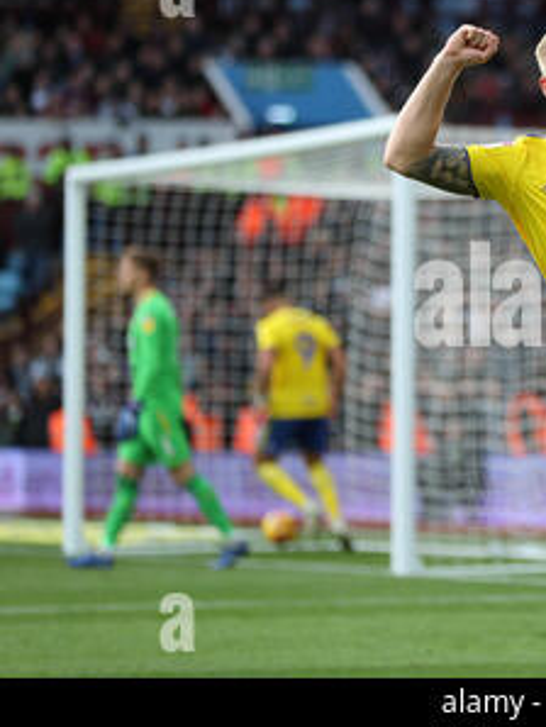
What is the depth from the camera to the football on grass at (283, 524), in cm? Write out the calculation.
Opposite edges: (260, 526), (302, 526)
True size across the view ≈ 32.1 cm
Size in the image = 302 - 260 = 42 px
Focal length ≈ 1930 px
Distance from the camera = focal length · true size / size in the image = 1930 · 32.1 / 42 = 1475.1 cm
